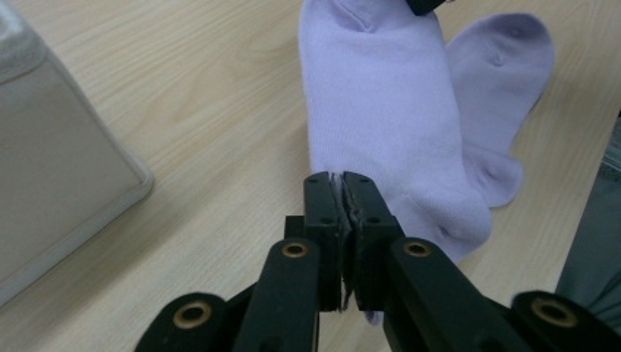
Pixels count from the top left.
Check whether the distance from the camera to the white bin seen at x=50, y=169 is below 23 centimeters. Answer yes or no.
yes
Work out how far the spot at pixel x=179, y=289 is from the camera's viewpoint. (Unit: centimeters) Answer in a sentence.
From the lens, the spot at pixel x=179, y=289 is about 15.8 centimeters away.
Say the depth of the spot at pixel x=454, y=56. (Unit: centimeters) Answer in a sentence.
In this image, the depth of the spot at pixel x=454, y=56 is roughly 26.4 centimeters.
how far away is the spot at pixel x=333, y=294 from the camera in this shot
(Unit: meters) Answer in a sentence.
The spot at pixel x=333, y=294 is at a depth of 0.078 meters.
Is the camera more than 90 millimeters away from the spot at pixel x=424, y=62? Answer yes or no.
yes
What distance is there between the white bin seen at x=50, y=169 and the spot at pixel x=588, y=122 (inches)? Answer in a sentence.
Between the white bin seen at x=50, y=169 and the spot at pixel x=588, y=122, the distance is 13.6 inches.
